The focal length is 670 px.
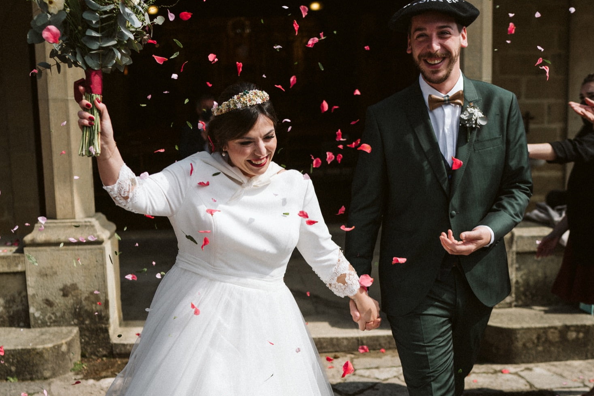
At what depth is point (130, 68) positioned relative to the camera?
10447 mm

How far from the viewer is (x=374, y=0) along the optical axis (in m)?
9.90

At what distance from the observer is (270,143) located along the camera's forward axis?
263cm

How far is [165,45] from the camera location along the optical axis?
10178mm

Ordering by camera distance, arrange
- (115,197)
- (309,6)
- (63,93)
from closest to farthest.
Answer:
(115,197) < (63,93) < (309,6)

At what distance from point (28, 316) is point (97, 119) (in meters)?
3.15

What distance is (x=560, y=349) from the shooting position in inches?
188

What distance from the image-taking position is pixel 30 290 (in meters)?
4.85

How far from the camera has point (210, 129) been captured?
2724 mm

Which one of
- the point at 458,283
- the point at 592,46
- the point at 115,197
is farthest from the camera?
the point at 592,46

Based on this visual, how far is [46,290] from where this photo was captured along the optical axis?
4843mm

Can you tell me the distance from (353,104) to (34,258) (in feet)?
24.3

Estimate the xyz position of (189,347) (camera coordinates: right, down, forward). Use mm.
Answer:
(-395, 550, 2447)

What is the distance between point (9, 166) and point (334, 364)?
177 inches

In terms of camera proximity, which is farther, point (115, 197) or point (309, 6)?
point (309, 6)

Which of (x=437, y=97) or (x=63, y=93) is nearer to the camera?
(x=437, y=97)

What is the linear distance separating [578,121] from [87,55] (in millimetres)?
6246

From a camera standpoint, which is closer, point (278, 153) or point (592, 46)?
point (592, 46)

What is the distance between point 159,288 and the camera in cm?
273

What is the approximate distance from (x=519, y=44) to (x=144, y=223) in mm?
5028

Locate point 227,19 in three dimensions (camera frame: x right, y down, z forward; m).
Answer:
(-1.12, -2.84, 10.62)

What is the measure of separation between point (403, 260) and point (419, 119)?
1.98 ft

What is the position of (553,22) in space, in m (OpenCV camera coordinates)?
(2.72, -1.87, 7.10)
